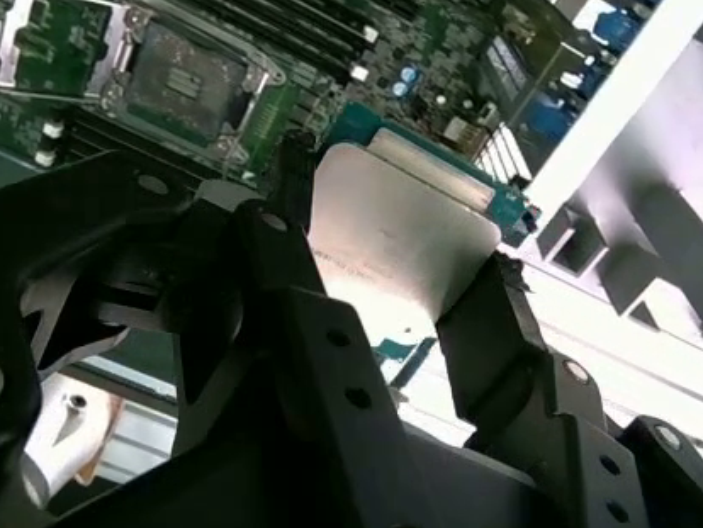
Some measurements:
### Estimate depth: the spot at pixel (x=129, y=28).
It's about 37.3 centimetres away.

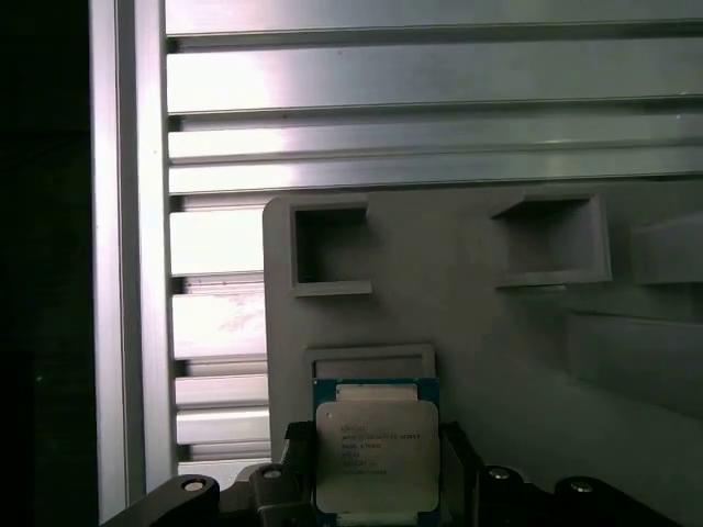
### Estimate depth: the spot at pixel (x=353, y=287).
It's about 16.6 centimetres away.

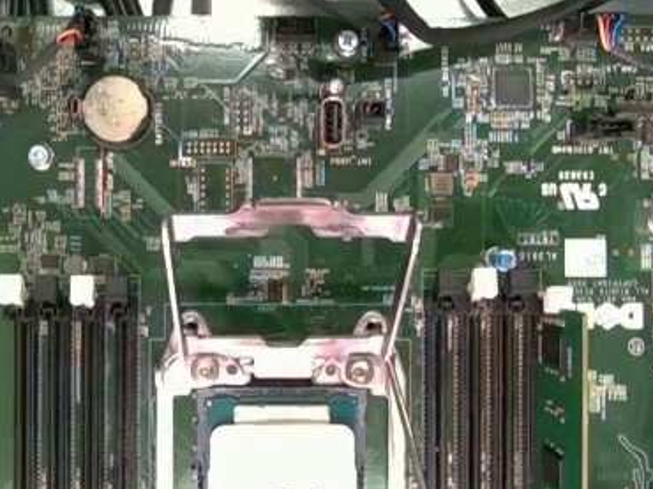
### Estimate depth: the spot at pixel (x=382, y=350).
It's about 21.5 centimetres away.

